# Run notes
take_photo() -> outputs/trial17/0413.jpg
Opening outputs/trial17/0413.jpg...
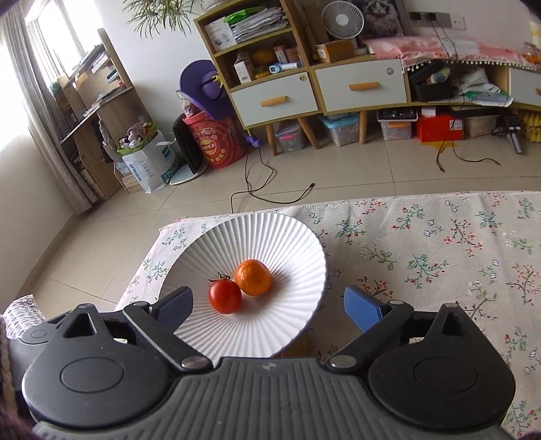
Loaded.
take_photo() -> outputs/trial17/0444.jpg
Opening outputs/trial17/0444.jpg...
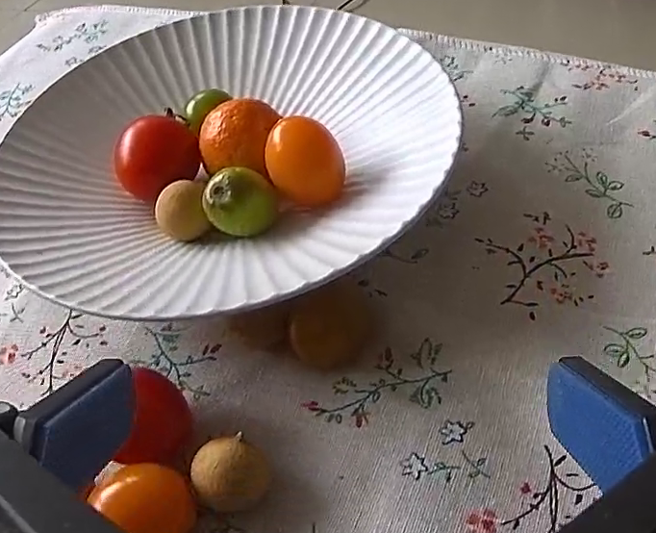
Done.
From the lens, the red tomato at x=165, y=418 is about 8.7 inches away.
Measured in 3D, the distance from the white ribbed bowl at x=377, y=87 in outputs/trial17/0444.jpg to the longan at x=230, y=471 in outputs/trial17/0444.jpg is 7.5 inches.
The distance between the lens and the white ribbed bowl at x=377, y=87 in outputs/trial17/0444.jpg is 12.7 inches.
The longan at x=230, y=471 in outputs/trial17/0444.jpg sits 8.3 inches from the camera.
